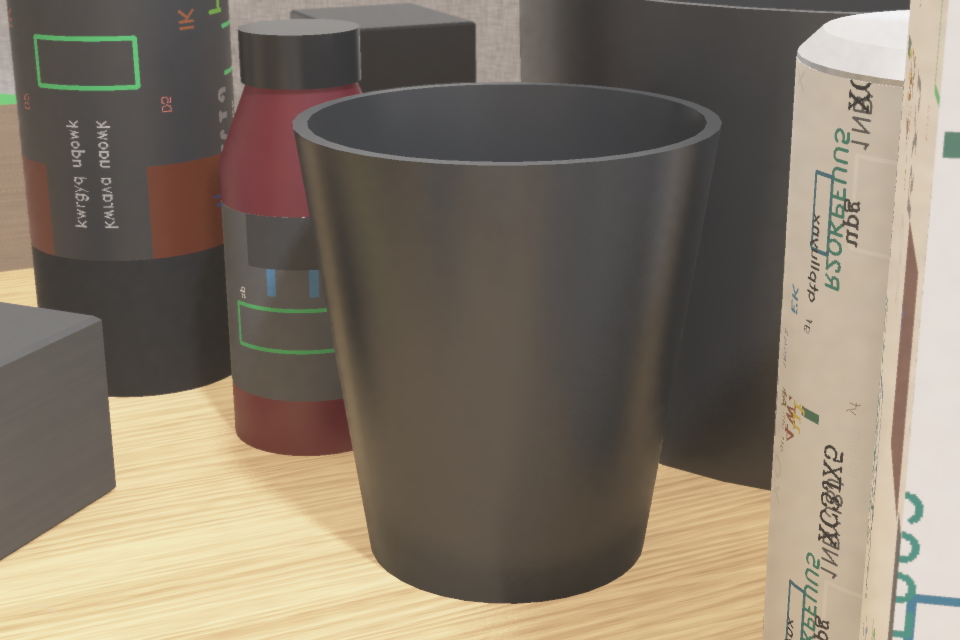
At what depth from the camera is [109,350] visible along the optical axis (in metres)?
0.433

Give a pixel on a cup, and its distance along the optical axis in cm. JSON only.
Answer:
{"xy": [507, 319], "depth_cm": 29.4}

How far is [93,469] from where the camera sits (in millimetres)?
367

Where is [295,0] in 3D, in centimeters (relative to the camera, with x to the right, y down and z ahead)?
(-50.6, -87.6, 424.9)

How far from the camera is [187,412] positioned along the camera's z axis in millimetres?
426

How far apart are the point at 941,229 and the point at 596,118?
0.658 ft

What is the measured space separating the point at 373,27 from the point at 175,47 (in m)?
2.064

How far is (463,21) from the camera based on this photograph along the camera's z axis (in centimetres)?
249.9

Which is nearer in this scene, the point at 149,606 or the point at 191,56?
the point at 149,606

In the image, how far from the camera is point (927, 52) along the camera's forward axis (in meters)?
0.180

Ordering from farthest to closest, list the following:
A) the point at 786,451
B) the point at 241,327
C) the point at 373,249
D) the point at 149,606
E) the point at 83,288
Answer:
1. the point at 83,288
2. the point at 241,327
3. the point at 149,606
4. the point at 373,249
5. the point at 786,451

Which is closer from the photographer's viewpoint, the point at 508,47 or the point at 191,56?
the point at 191,56

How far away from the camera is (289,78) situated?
1.222 ft

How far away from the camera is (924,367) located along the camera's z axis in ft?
0.541

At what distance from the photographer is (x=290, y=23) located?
38.9cm

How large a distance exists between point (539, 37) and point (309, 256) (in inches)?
3.27

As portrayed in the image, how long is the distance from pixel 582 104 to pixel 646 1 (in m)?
0.028

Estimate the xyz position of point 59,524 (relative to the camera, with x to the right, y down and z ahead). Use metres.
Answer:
(-0.098, 0.047, 0.360)
